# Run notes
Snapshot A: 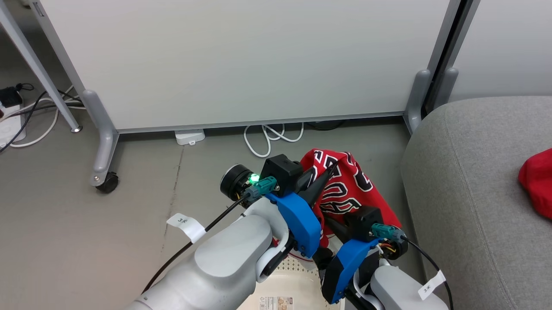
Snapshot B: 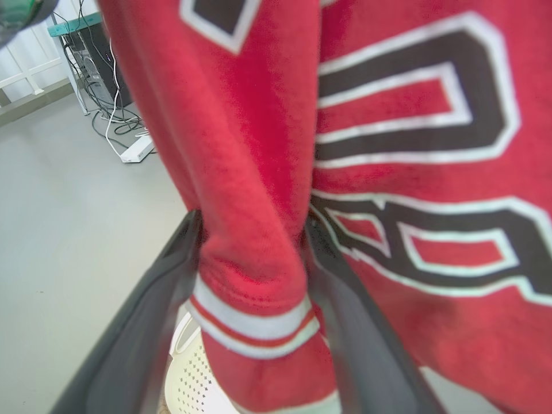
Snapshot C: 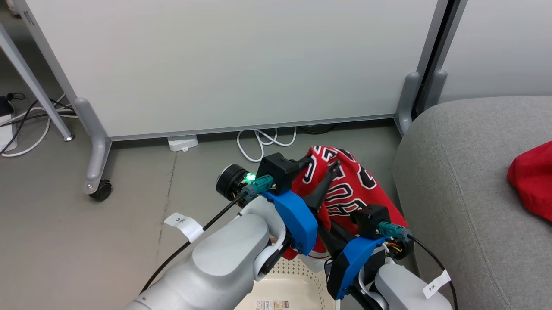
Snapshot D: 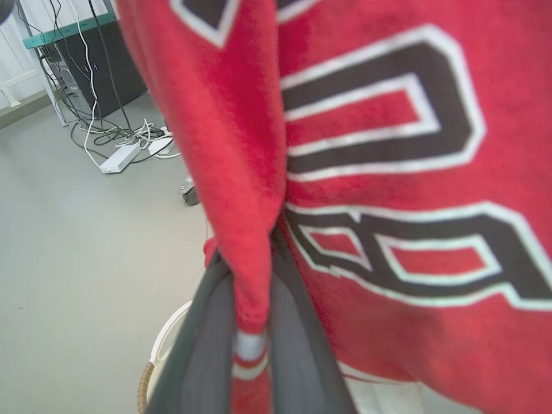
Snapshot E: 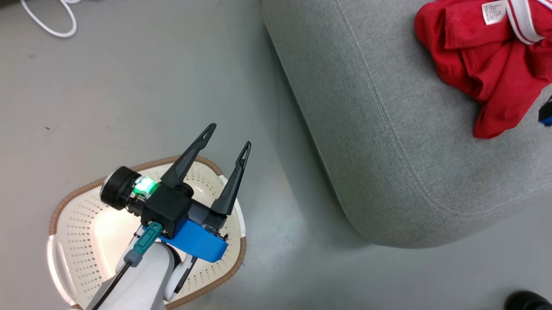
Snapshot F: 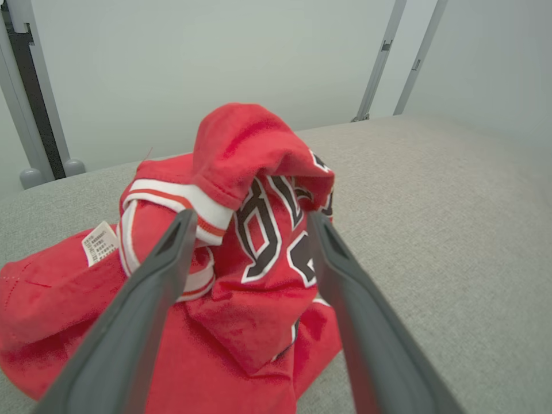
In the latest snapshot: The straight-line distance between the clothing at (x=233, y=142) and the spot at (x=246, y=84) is 0.69 m.
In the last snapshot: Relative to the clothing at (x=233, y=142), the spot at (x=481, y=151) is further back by 0.46 m.
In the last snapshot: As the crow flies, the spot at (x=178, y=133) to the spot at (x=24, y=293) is 0.62 m.
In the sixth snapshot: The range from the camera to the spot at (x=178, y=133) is 0.69 m.
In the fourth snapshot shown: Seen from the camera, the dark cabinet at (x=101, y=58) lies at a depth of 1.54 m.
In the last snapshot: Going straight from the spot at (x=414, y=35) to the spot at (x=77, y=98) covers 1.05 m.
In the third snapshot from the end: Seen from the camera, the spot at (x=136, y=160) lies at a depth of 1.18 m.
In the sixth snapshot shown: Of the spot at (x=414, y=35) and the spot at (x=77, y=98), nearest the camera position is the spot at (x=77, y=98).
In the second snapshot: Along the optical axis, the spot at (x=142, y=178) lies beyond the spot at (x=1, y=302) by 0.36 m.
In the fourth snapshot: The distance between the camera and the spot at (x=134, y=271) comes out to 0.71 m.
